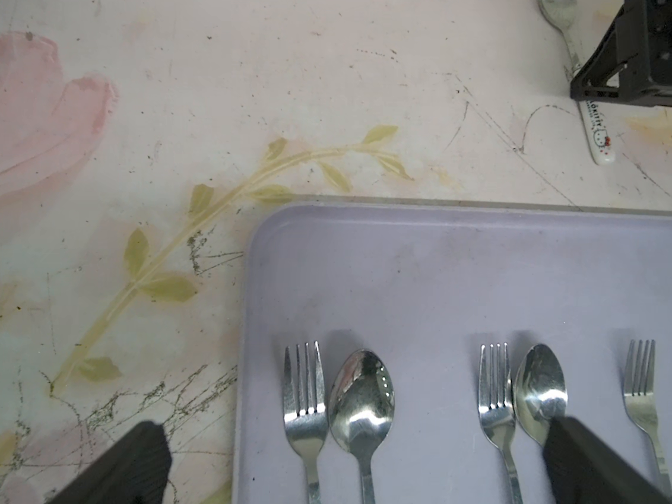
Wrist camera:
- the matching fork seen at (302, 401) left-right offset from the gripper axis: left: 3.1 centimetres
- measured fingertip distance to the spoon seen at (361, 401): 12.5 centimetres
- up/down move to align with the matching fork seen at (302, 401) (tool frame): down: 9.7 centimetres
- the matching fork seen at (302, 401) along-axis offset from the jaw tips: 9.2 centimetres
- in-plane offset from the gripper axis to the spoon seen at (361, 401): right: 0.2 centimetres / down: 9.0 centimetres
